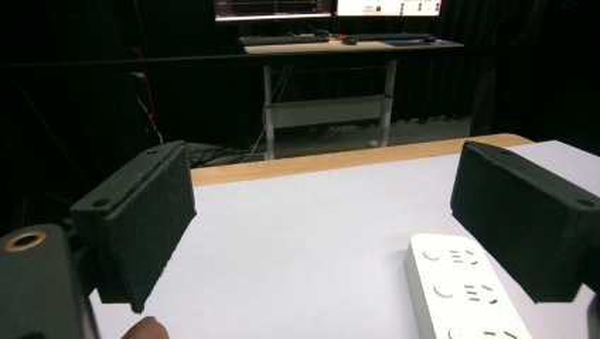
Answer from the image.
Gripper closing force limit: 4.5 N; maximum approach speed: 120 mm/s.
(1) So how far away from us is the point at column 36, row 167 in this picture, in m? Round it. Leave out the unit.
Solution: 1.2
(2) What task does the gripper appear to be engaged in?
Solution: The open gripper appears to be approaching a white power strip on the table, possibly to manipulate it.
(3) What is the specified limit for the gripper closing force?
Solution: The gripper closing force limit is 4.5 N.
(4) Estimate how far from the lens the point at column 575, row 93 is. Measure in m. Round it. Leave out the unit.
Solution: 1.1
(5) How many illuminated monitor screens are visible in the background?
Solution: Two
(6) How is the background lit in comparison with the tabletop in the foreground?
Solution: Much darker
